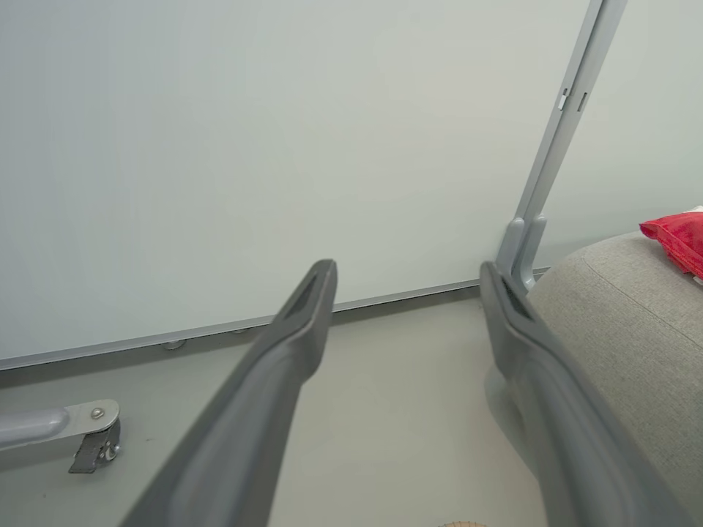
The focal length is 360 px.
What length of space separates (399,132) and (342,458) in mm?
493

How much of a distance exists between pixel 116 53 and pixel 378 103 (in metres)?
0.299

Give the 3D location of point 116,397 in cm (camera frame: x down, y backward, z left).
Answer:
(21.0, -59.9, 36.5)

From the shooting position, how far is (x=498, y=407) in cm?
61.4

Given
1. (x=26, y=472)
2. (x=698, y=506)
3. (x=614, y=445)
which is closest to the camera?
(x=614, y=445)

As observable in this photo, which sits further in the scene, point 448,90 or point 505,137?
point 505,137

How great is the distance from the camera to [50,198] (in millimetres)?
437

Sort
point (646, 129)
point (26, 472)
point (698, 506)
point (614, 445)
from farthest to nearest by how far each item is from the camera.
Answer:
point (646, 129)
point (26, 472)
point (698, 506)
point (614, 445)

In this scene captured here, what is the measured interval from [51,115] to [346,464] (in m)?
0.559

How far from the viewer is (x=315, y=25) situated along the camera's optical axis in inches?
16.11

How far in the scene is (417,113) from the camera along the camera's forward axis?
51.4cm

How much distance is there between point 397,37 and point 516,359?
483mm

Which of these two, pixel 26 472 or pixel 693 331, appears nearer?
pixel 693 331

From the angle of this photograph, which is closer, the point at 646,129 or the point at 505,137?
the point at 505,137

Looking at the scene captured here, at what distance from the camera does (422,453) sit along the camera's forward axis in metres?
0.544

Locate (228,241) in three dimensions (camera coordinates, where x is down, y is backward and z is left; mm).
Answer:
(-32, -543, 176)

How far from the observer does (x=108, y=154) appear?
0.428 m

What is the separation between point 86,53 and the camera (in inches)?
14.47

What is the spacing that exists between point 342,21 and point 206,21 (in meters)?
0.150

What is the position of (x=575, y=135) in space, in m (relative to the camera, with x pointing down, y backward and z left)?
(-0.255, -0.638, -0.440)

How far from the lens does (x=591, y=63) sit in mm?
559

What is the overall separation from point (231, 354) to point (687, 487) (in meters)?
0.663

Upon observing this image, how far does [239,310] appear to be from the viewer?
626 mm
